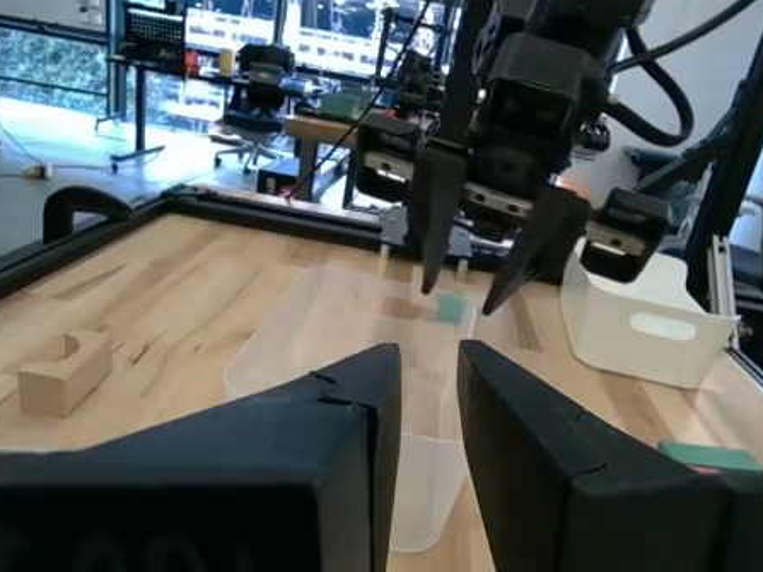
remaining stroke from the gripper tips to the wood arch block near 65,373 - 21.0 cm
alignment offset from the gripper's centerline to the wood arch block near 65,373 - Left by 21.0 cm, down by 12.6 cm
